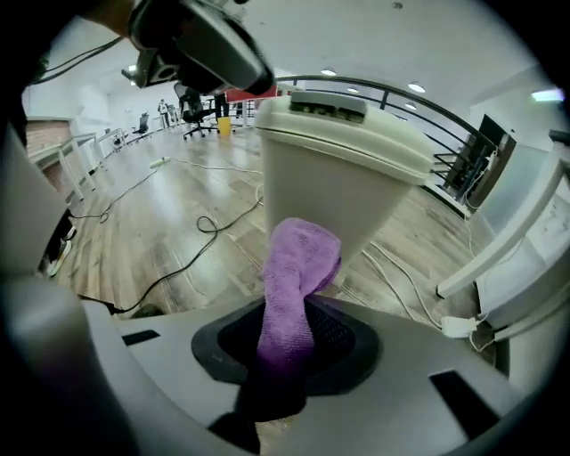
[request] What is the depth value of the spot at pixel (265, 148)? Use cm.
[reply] about 12.5 centimeters
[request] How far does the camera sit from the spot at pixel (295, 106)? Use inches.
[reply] about 4.0 inches
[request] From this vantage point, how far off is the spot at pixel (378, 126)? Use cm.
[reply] about 6.8 centimeters
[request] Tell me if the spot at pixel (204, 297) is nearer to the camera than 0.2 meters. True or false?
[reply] false
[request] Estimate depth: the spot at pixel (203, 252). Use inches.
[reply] about 16.7 inches
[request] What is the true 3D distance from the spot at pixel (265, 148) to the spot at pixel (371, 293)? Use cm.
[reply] about 48.5 centimeters
